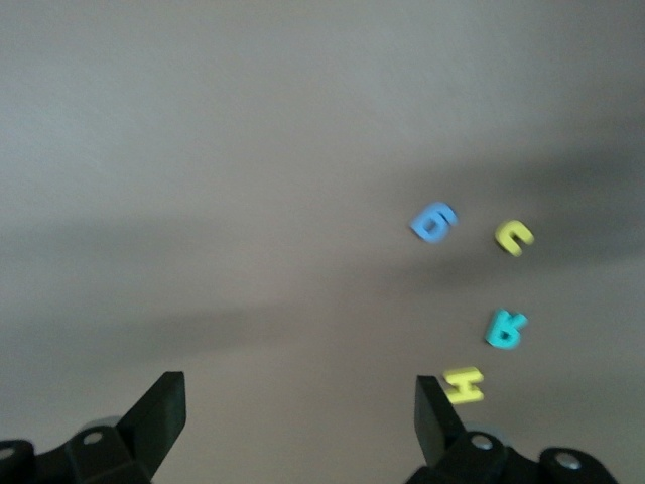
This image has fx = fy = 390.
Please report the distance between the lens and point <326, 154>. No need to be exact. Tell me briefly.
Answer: About 12 inches from the camera.
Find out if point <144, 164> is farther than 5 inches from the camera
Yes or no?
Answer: yes
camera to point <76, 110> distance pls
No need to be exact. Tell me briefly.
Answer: 11 inches from the camera.
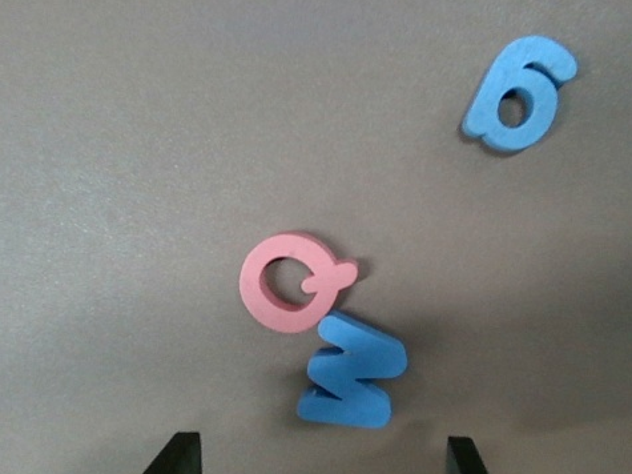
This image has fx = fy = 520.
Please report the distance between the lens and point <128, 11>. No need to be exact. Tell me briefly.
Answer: About 7 inches from the camera.
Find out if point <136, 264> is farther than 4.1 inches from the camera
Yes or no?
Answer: yes
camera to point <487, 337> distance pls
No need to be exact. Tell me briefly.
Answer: 7 inches from the camera.
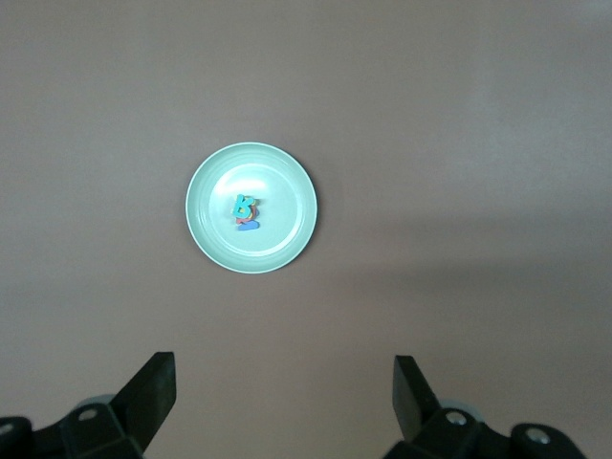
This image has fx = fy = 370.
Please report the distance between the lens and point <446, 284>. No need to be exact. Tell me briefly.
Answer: About 24 inches from the camera.
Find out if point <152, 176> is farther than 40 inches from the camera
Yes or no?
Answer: no
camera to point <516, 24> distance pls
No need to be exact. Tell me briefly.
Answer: 22 inches from the camera.
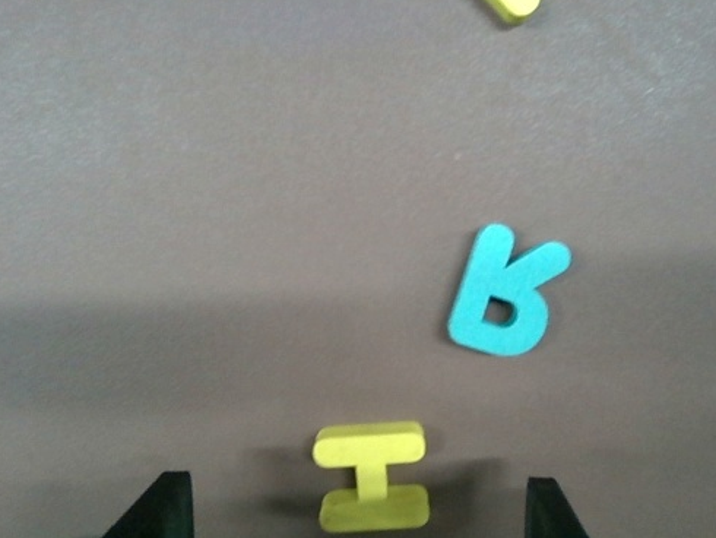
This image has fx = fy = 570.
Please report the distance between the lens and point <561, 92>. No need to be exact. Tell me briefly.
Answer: About 6 inches from the camera.
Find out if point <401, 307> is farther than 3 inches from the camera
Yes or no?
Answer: yes
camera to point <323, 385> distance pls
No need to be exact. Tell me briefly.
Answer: 6 inches from the camera.
